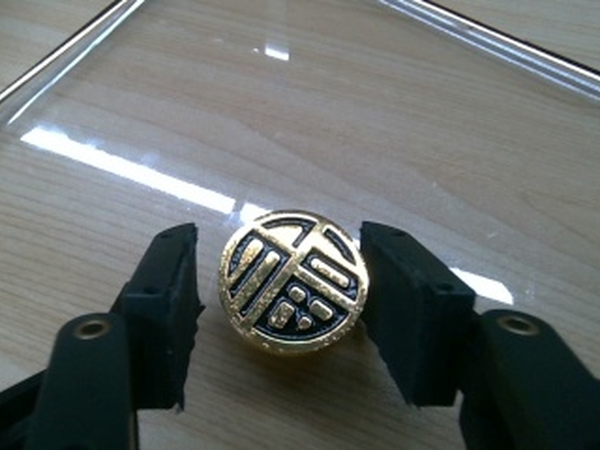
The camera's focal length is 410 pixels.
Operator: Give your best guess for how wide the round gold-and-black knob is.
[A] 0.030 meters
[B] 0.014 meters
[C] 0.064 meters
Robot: [A] 0.030 meters
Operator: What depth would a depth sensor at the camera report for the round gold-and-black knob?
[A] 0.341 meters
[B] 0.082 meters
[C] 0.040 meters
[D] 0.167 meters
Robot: [B] 0.082 meters
